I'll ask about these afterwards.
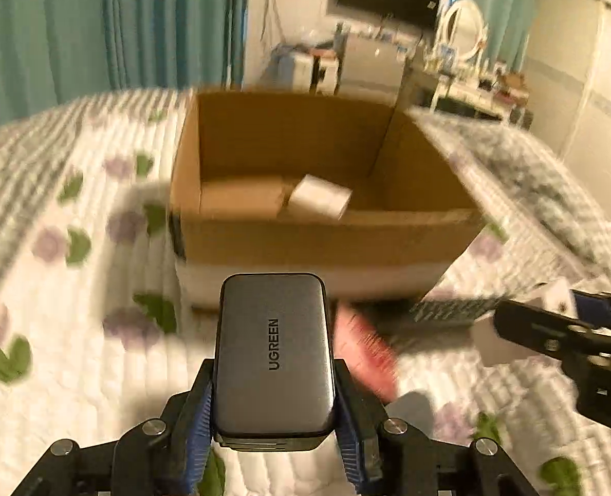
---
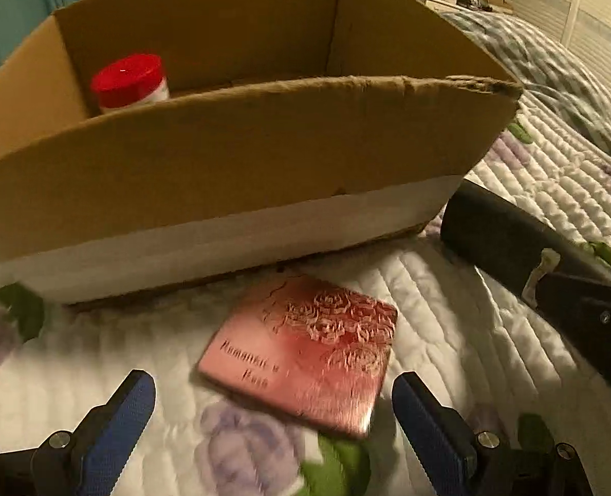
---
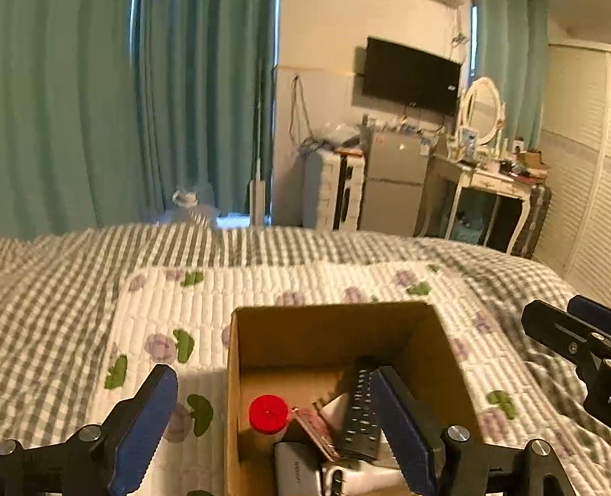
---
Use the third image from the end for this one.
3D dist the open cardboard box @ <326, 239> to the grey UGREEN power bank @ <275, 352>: 9 centimeters
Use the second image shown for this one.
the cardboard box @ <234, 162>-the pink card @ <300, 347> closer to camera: The cardboard box
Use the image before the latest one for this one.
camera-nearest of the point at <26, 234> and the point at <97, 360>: The point at <26, 234>
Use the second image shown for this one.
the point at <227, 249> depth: 12 centimeters
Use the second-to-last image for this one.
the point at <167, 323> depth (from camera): 13 centimeters
